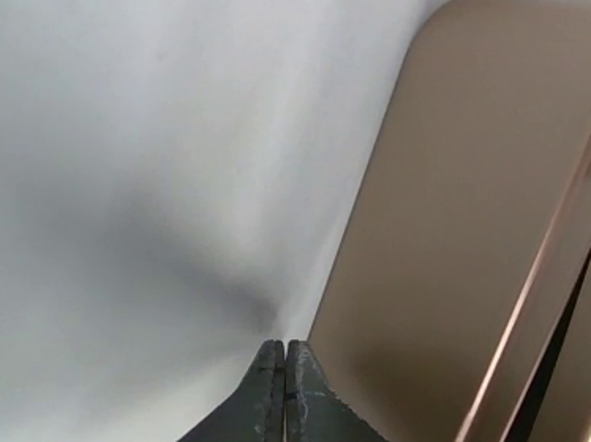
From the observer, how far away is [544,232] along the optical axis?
0.387 ft

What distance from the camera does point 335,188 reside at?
154 mm

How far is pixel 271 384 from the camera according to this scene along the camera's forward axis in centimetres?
11.0

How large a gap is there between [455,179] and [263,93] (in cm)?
4.5

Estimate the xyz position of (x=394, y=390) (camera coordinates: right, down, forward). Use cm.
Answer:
(2.2, 3.8, 13.5)

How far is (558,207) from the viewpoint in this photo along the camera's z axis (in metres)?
0.117

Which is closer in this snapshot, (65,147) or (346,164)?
(65,147)

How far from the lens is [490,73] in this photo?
0.134 meters

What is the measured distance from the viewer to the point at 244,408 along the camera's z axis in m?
0.098

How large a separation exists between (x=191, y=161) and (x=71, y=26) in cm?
3.4

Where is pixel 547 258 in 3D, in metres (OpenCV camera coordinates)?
(0.048, 0.007, 0.117)

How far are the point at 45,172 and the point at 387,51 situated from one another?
0.082m

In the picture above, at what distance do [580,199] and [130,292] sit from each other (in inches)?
3.60

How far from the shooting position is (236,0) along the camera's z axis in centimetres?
12.4

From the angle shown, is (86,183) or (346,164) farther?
(346,164)

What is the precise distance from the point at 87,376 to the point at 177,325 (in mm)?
22

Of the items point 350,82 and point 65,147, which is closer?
point 65,147

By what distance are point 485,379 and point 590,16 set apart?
74mm

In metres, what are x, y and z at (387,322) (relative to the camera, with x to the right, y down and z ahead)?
(0.021, 0.024, 0.141)

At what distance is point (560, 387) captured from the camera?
11.1cm

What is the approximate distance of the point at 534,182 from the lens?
122 millimetres
